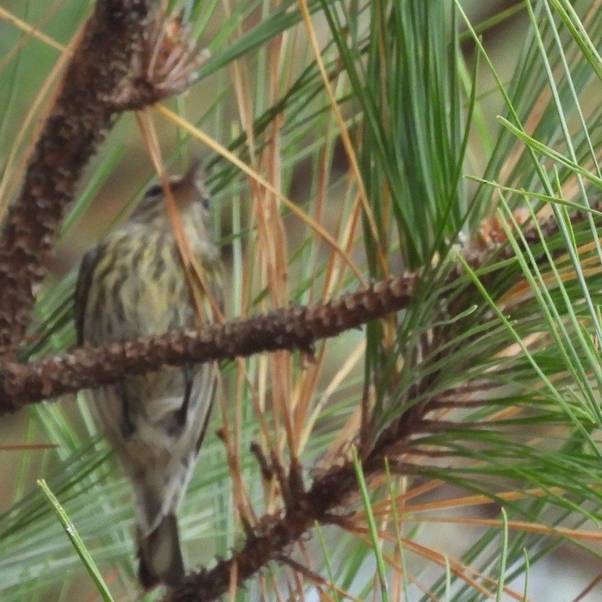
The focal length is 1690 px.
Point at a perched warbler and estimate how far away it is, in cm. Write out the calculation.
Pixel: (163, 397)
Endpoints: (148, 587), (155, 186)
Size in the image = √((155 - 148)² + (587 - 186)²) = 401 px
True size ≈ 12.0 cm
Depth = focal length × true size / size in the image = 1690 × 12.0 / 401 = 50.6 cm
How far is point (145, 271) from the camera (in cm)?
51.4
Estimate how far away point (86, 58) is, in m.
0.312
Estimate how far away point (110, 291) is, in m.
0.510
